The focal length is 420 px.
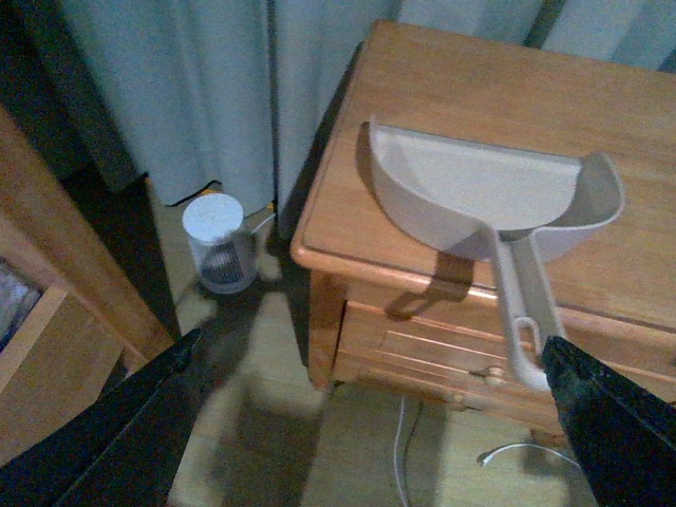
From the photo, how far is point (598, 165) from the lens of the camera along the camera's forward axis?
1.327 ft

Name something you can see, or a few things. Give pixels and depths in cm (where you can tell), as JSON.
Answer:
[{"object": "counter", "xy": [475, 86], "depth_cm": 48.9}, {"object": "dustpan", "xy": [475, 190]}]

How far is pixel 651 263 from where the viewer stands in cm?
37.5

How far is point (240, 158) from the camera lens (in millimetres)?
786

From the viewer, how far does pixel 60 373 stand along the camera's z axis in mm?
447

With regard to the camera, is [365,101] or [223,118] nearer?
[365,101]

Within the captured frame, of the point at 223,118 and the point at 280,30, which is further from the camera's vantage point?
the point at 223,118

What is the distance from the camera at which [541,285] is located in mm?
265

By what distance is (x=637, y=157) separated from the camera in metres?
0.447

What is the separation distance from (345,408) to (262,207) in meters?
0.446

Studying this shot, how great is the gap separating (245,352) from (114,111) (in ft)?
1.691

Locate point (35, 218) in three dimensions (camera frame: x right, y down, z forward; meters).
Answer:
(-0.263, -0.035, 0.363)

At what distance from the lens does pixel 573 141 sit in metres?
0.452

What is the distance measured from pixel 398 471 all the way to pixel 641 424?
0.723 meters

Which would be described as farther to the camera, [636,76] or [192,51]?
[192,51]

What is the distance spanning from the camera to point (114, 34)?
622mm

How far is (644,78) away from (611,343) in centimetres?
36.6

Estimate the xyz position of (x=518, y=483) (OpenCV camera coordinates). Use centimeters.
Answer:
(31.1, 38.6, 71.9)
